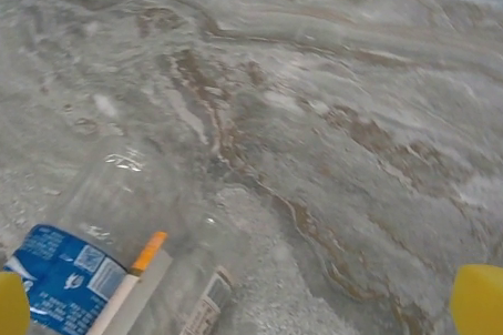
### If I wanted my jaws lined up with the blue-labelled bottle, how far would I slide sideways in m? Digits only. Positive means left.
0.069

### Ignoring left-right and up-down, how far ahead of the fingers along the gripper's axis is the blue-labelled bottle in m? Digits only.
0.159

